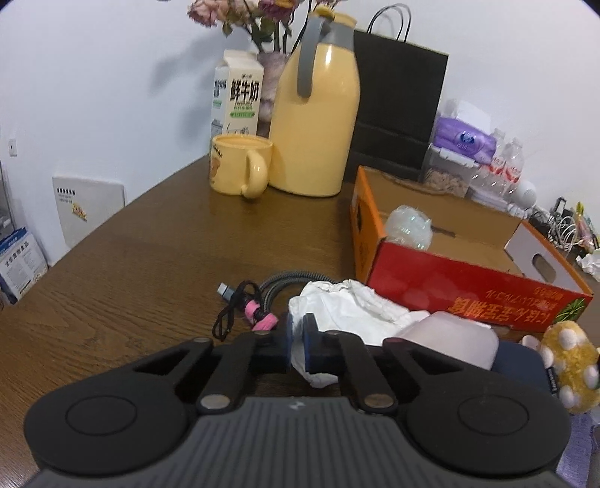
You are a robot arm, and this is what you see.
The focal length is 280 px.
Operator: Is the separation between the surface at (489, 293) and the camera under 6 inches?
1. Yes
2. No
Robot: 2. No
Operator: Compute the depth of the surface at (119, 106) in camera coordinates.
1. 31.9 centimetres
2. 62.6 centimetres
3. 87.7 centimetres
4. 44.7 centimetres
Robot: 2. 62.6 centimetres
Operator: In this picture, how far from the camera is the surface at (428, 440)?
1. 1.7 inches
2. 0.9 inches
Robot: 1. 1.7 inches
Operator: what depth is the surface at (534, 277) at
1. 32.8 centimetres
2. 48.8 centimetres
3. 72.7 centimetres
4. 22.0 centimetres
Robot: 1. 32.8 centimetres
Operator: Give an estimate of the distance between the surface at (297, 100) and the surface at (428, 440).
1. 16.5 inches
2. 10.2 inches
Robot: 1. 16.5 inches
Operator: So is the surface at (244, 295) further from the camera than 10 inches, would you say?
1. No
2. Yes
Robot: 1. No
